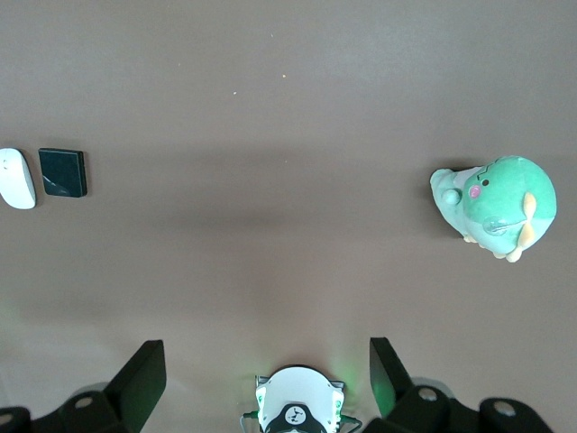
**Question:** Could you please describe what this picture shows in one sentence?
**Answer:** A plain greyish surface holds a white computer mouse and a dark square object on the left and a green plush toy on the right, with black gripper fingers and a white device at the bottom edge.

**Question:** i need the depth for the mouse near <16, 177>
Use millimeters. A rough figure will do. Number only.
**Answer:** 624

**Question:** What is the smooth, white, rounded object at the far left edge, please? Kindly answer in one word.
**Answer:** Mouse

**Question:** Give me the depth of the point near <63, 172>. Use millimeters. A rough figure will do. Number only.
**Answer:** 614

**Question:** Between the point near <63, 172> and point <44, 106>, how far is it? Use millimeters. A rough figure will do. Number only.
**Answer:** 114

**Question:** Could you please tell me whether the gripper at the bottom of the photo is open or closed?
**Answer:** Open, with fingers apart

